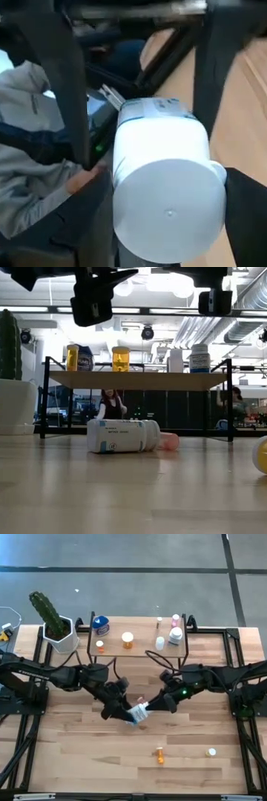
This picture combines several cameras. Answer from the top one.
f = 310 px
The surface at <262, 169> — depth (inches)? roughly 14.9 inches
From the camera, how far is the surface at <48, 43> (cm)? roughly 13.4 centimeters
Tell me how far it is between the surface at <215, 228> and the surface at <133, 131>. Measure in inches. roughly 1.7 inches
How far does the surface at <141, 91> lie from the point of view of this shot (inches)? roughly 26.4 inches
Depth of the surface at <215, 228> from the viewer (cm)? roughly 10.1 centimeters
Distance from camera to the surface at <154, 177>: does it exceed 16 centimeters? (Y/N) N
